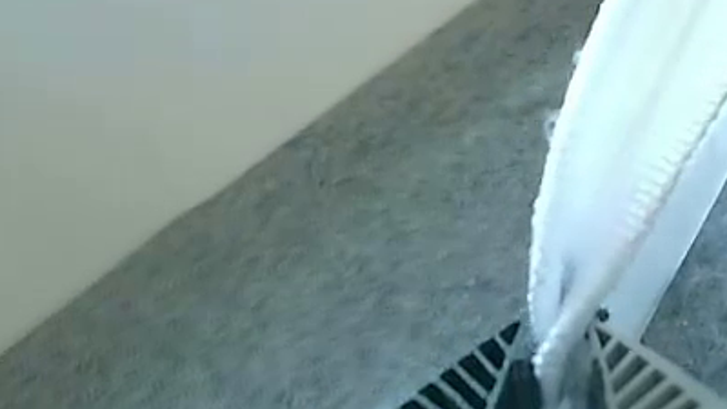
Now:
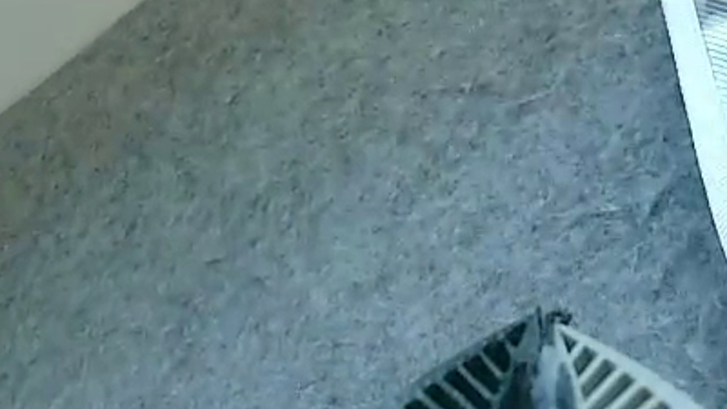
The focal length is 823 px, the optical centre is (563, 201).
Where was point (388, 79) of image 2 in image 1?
[398, 281]
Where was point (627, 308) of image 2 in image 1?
out of view
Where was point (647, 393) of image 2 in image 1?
on the gripper
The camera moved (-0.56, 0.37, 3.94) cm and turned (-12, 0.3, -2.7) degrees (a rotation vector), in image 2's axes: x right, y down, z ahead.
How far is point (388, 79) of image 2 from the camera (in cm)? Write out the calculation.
Same point in image 1: (398, 281)
Lens distortion: small
Without the rotation = (398, 281) rotated by (12, -0.3, 2.7) degrees = (394, 100)
Disparity in y = 100 - 79 = 21 px
Pixels from centre = 100 - 201 = -101 px
Depth = (focal length · move down - pixels from centre · move ahead) / disparity = (823 · 0.37 - (-101) · 3.94) / 21 = (304.51 - (-397.94)) / 21 = 702.45 / 21 = 33.5 cm
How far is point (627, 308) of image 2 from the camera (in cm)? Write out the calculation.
Same point in image 1: out of view, so can't triangulate
Depth by eye ≈ 23.6 cm
